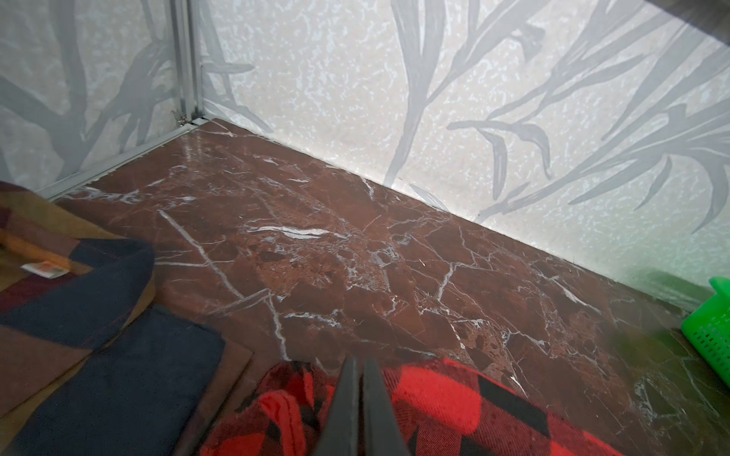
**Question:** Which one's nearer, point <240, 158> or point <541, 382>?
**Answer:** point <541, 382>

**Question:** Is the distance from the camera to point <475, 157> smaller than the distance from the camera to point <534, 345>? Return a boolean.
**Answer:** false

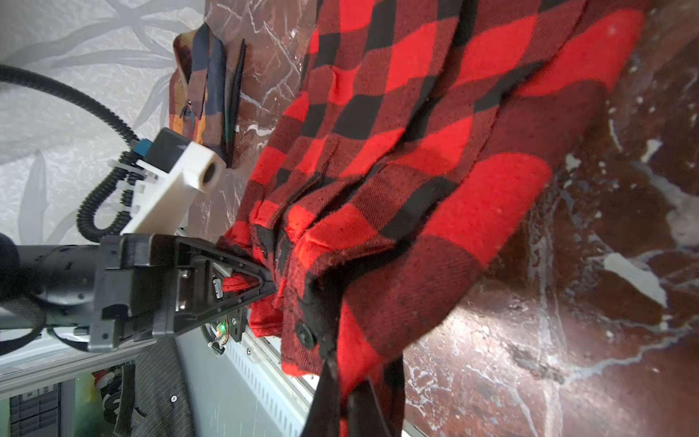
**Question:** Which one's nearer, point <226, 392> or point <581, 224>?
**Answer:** point <581, 224>

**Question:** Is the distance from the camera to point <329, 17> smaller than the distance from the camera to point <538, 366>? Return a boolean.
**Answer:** false

